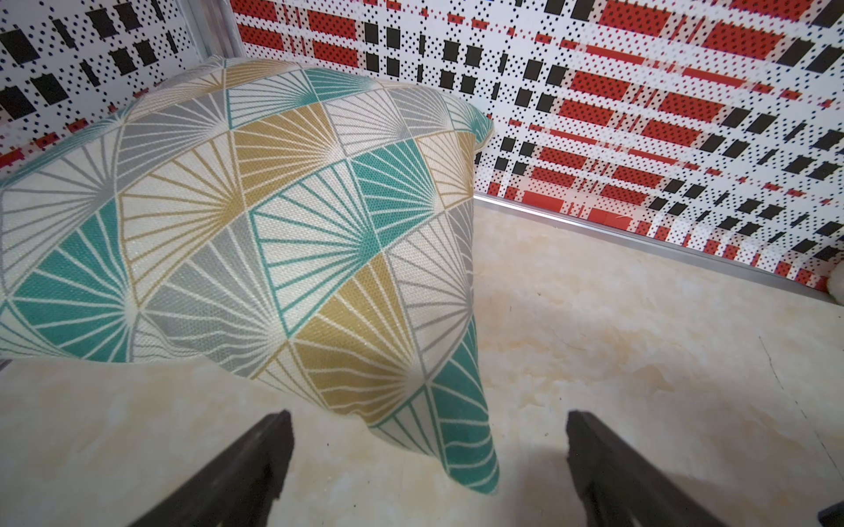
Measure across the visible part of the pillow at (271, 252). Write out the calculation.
Real span ≈ 26.3 cm
Edges: (237, 374), (324, 69)
Span in the image = √((324 - 237)² + (374 - 69)²) = 317 px
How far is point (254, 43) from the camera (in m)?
0.45
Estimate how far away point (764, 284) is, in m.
0.44
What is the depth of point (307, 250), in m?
0.17
